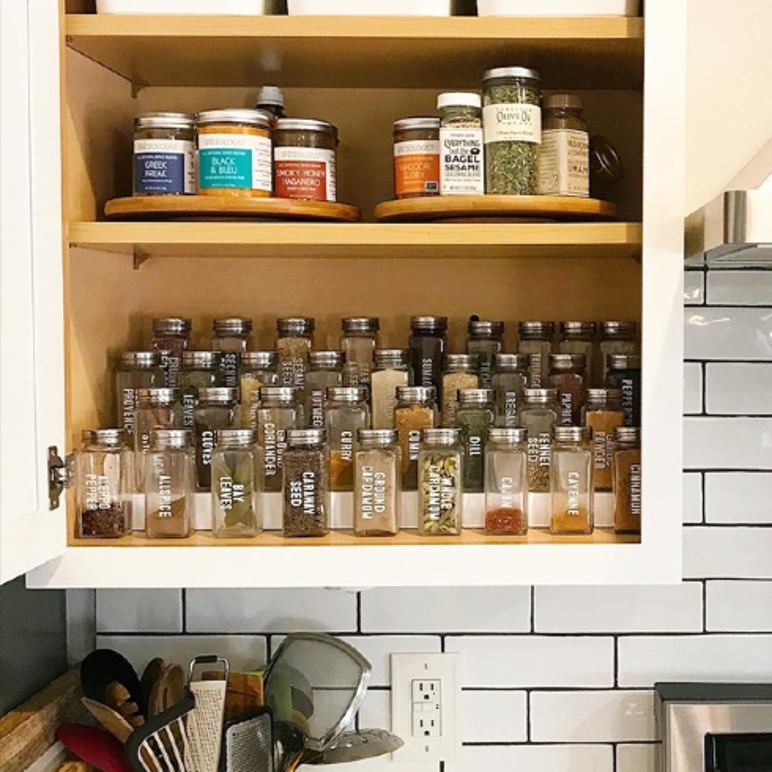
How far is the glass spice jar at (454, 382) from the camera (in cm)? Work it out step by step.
Endpoints: (463, 353), (452, 427)
Physical size ≈ 9.2 cm
Apparent size = √((463 − 452)² + (427 − 353)²) = 75 px
Focal length ≈ 1140 px
Distance from the camera = focal length × physical size ÷ apparent size = 1140 × 9.2 ÷ 75 = 139.8 cm
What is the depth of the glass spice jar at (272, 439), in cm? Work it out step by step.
Endpoints: (278, 386), (278, 492)
Physical size ≈ 12.8 cm
Apparent size = 492 − 386 = 106 px
Distance from the camera = focal length × physical size ÷ apparent size = 1140 × 12.8 ÷ 106 = 137.7 cm
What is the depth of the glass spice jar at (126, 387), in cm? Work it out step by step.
Endpoints: (131, 350), (131, 445)
Physical size ≈ 12.0 cm
Apparent size = 445 − 350 = 95 px
Distance from the camera = focal length × physical size ÷ apparent size = 1140 × 12.0 ÷ 95 = 144.0 cm
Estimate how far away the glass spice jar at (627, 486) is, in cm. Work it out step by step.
Endpoints: (627, 426), (627, 534)
Physical size ≈ 12.6 cm
Apparent size = 534 − 426 = 108 px
Distance from the camera = focal length × physical size ÷ apparent size = 1140 × 12.6 ÷ 108 = 133.0 cm
